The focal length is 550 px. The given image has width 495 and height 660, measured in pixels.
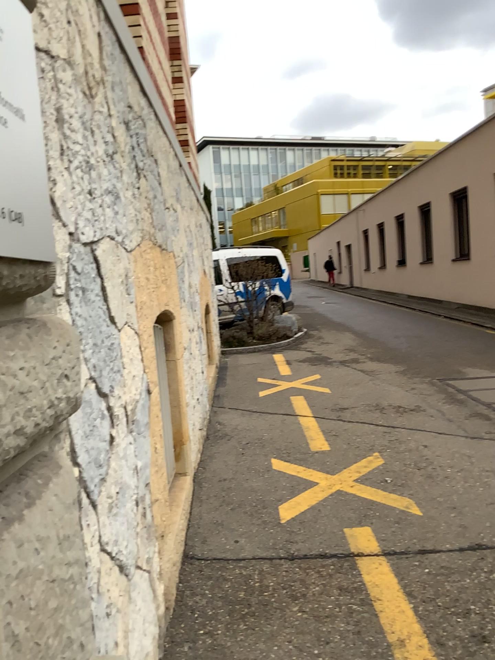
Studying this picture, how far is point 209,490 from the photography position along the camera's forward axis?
11.6 feet

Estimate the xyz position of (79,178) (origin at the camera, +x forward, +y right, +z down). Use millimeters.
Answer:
(1439, -437, -380)

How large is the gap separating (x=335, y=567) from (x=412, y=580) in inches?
14.1

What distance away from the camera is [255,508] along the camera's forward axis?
127 inches

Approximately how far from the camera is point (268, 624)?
2168 millimetres

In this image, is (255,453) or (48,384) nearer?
(48,384)

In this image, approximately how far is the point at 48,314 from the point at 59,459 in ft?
0.82

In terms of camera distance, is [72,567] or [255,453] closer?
[72,567]

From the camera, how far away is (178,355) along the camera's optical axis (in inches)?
129

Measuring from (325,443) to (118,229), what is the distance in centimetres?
295

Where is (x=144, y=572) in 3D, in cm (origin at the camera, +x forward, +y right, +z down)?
(175, -33, 80)

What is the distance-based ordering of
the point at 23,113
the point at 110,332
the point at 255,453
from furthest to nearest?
1. the point at 255,453
2. the point at 110,332
3. the point at 23,113

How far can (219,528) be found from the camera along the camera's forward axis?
9.86ft

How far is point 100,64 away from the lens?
1796mm

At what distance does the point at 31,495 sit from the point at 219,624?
5.38 feet

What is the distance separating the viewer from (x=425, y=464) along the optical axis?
12.3 feet

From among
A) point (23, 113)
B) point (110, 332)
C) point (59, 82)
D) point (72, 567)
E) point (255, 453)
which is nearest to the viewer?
point (23, 113)

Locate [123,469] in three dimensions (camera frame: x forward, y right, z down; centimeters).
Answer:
(184, -41, 49)

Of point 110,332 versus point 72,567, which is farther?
point 110,332

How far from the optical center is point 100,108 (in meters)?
1.74

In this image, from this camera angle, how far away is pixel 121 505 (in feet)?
6.10

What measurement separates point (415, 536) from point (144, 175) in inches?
89.3

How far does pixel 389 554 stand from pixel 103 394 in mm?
1842
